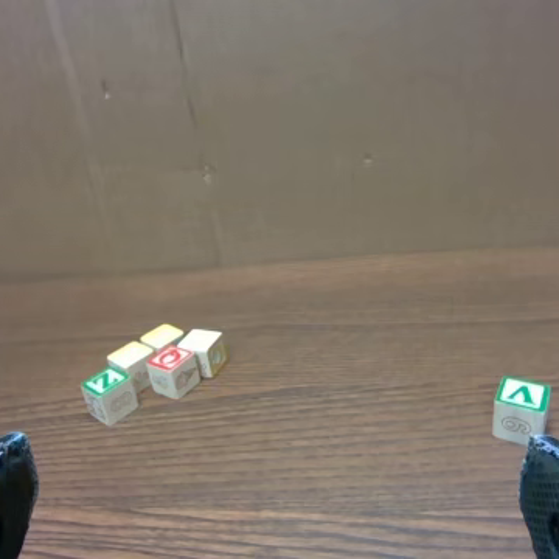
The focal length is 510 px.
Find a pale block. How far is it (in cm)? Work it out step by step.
Location: (109, 388)
Endpoints: (89, 408), (133, 382)
Size in pixels = sqrt((133 - 89)**2 + (408 - 382)**2) = 51 px
True size ~ 3.9 cm
Distance from the camera = focal length * true size / size in pixels = 510 * 3.9 / 51 = 39.0 cm
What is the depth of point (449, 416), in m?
0.36
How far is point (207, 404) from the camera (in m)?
0.41
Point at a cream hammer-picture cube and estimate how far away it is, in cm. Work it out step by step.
Location: (522, 398)
Endpoints: (514, 441), (526, 380)
Size in pixels = sqrt((526 - 514)**2 + (441 - 380)**2) = 62 px
True size ~ 4.0 cm
Distance from the camera = focal length * true size / size in pixels = 510 * 4.0 / 62 = 32.9 cm
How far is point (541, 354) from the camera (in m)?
0.40
